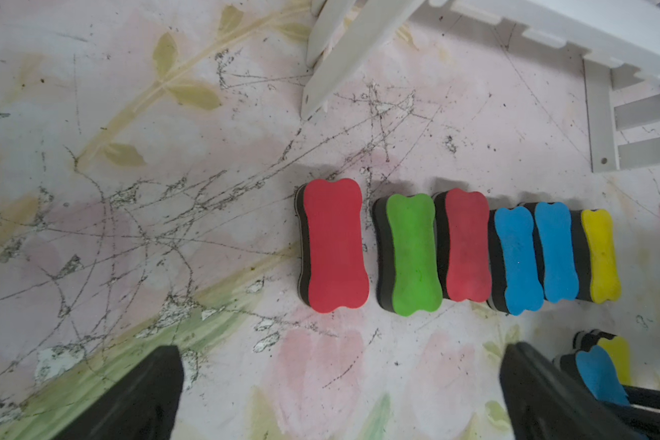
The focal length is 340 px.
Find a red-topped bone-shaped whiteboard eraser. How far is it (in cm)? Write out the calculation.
Location: (333, 283)
Edge pixels: (302, 246), (361, 244)
Span in pixels = √((361 - 302)² + (246 - 244)²) = 59 px
Real span ≈ 3.6 cm
Distance from the camera = focal length × real span / span in pixels = 340 × 3.6 / 59 = 20.7 cm
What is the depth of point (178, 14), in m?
0.20
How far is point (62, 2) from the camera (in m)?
0.18
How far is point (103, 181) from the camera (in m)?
0.18
